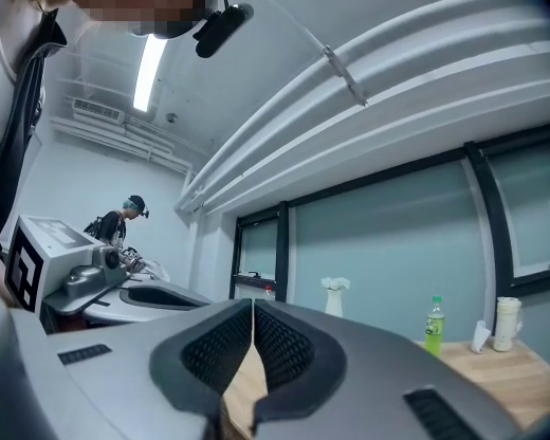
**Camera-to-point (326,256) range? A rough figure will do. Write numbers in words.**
One hundred twenty-six centimetres

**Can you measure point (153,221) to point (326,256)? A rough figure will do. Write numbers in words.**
Two hundred forty centimetres

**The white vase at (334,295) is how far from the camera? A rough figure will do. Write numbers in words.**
Seventy centimetres

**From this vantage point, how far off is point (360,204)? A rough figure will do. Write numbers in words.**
One hundred sixteen centimetres

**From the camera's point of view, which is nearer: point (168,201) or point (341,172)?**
Point (341,172)

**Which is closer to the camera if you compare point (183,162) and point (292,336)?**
Point (292,336)

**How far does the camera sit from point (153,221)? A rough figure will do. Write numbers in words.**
Two hundred centimetres

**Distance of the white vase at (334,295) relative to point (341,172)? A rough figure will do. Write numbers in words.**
Eighty-four centimetres

